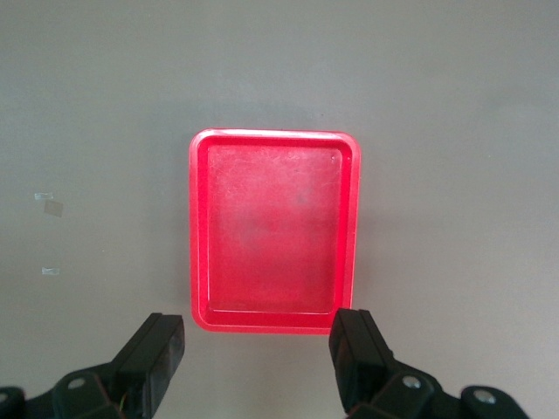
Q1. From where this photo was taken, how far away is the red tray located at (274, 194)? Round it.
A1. 56 cm

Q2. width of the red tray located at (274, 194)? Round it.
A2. 26 cm

